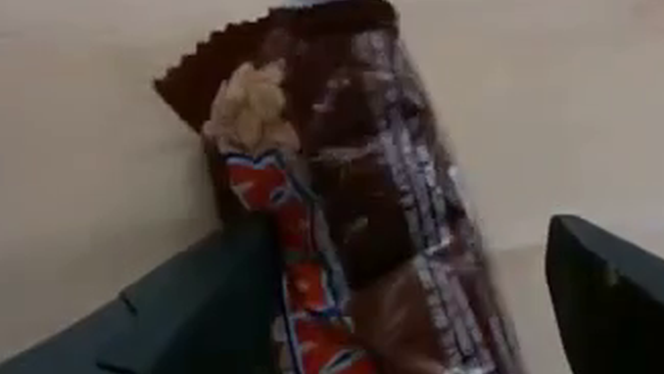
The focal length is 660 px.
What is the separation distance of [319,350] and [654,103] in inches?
3.80

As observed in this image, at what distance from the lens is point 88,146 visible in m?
0.106

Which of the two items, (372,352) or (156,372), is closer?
(156,372)

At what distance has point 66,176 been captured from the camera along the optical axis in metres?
0.104

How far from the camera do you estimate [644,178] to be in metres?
0.140

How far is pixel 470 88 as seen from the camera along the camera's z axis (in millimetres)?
129

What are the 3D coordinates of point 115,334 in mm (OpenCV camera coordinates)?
(-22, 15, 68)

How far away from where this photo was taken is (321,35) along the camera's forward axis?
0.094m

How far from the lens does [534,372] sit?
4.96 inches

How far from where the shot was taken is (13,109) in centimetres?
10.3

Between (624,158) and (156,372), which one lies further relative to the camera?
(624,158)

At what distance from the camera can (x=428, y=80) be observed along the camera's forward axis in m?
0.126

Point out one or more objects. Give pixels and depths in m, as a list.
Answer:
- dark brown candy bar (383, 201): 0.093 m

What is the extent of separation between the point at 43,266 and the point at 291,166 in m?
0.041

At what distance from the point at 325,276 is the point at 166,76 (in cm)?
4.4

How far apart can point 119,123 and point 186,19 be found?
0.021 m

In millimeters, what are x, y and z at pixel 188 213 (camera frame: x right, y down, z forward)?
(-23, 4, 109)

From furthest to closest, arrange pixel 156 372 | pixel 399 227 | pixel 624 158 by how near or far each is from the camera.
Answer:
1. pixel 624 158
2. pixel 399 227
3. pixel 156 372
